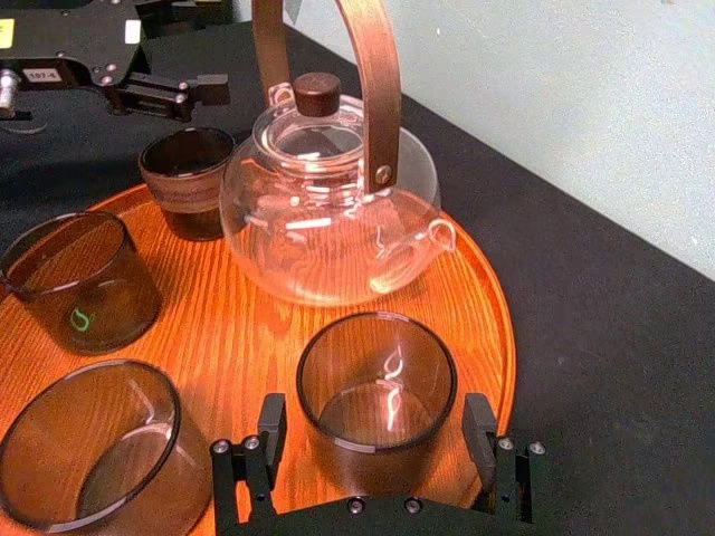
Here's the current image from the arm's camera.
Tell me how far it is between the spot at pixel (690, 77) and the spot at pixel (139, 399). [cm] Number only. 35.5
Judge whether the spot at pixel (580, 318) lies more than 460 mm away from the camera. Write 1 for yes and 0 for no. 0
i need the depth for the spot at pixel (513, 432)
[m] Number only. 0.227
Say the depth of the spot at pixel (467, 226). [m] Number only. 0.344
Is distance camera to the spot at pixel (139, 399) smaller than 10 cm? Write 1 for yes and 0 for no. 0
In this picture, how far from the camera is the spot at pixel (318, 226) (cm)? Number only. 24.3
